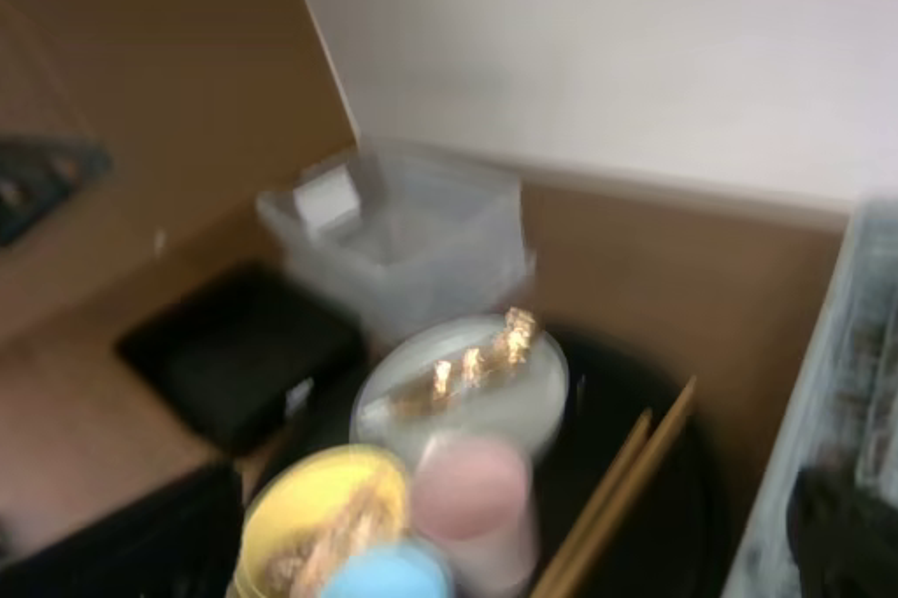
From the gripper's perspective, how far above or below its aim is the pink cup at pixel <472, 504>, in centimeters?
Down 20.0 centimetres
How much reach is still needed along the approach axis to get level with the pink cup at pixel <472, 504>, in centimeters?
19.1 centimetres
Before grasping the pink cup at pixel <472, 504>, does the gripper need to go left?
Yes
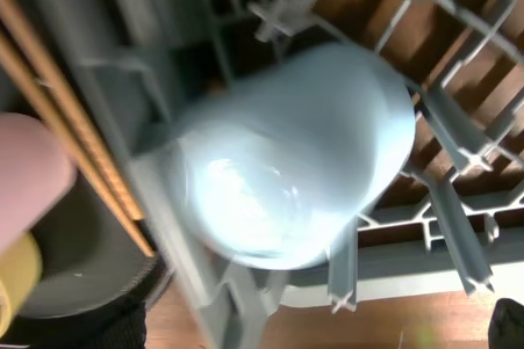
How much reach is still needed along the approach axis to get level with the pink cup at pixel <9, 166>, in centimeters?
10.6 centimetres
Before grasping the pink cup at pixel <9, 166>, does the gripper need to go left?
Yes
